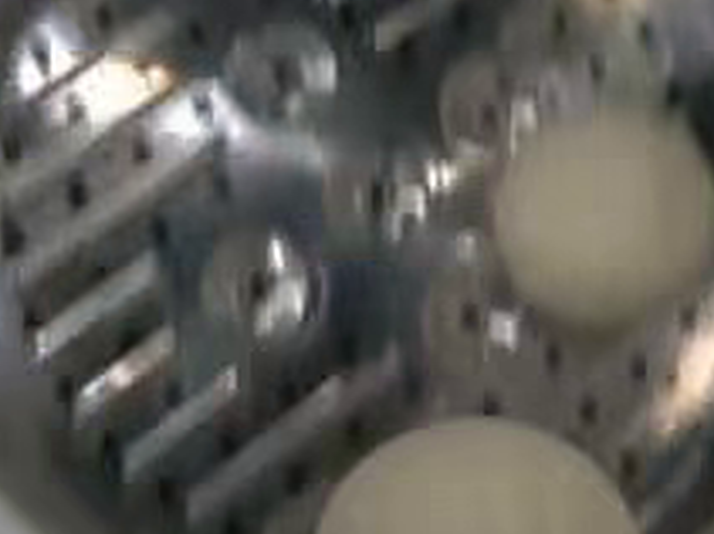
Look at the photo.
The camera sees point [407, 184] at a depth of 38 centimetres.
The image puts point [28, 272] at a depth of 36 centimetres.
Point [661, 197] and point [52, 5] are 21 centimetres apart.
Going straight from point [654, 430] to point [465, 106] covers 13 centimetres.
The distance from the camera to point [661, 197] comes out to 35 centimetres.
